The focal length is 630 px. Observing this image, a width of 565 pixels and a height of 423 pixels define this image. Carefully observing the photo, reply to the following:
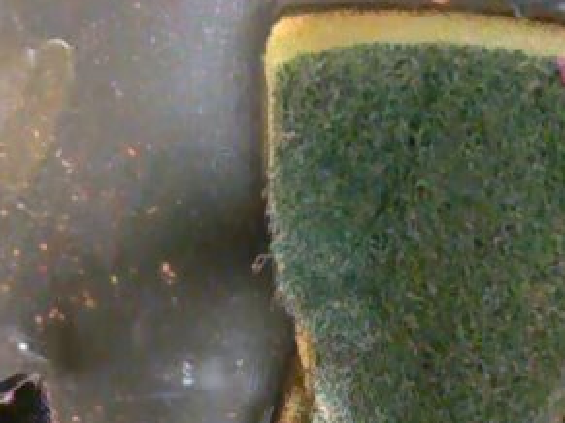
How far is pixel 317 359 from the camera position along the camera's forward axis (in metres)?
0.085

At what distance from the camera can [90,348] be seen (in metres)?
0.110

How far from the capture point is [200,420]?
0.110m

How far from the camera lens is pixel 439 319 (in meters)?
0.078

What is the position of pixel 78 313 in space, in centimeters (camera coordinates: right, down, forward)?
(-3.3, 1.6, 10.8)

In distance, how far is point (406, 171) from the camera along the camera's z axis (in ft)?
0.244

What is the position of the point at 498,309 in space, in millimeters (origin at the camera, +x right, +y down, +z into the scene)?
(27, 12, 77)

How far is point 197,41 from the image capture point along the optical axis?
0.091m

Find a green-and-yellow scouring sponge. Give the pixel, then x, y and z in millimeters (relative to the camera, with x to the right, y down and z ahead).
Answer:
(492,259), at (26, 6, 75)

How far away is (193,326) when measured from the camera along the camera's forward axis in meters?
0.105

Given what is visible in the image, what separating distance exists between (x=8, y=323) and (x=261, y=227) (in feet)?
0.154

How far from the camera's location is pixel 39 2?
93 millimetres

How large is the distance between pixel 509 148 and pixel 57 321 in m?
0.078

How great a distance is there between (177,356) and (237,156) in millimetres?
36

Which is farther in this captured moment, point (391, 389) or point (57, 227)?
point (57, 227)

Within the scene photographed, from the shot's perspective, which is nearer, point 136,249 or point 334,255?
point 334,255

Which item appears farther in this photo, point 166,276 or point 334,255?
point 166,276

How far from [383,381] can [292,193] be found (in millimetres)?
27
